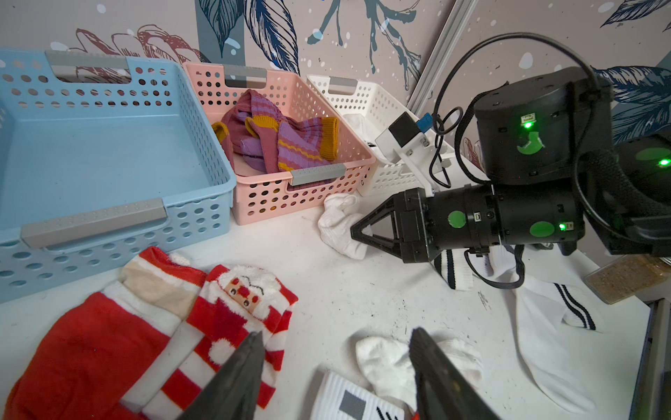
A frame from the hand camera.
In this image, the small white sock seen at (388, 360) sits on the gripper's right.
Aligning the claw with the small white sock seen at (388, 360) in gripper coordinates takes 52mm to the right and 137mm down.
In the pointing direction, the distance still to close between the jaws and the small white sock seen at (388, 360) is 76mm.
